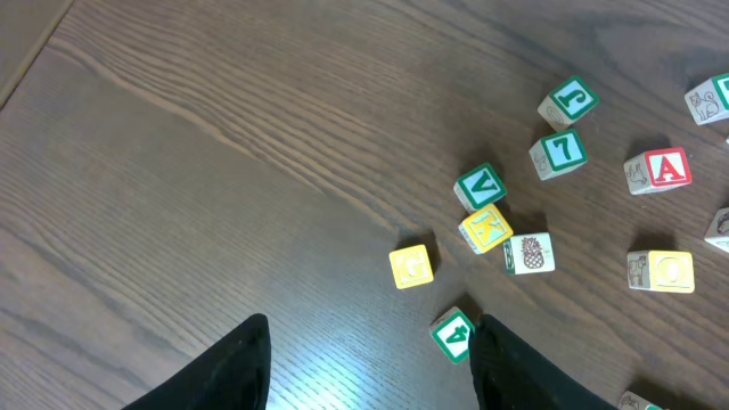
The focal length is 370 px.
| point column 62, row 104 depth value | 401 mm |
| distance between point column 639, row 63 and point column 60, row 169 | 580 mm |
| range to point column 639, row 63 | 330 mm |
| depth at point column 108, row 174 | 379 mm |
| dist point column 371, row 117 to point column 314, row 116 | 56 mm |
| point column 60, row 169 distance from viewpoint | 387 mm |
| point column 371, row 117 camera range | 353 mm |
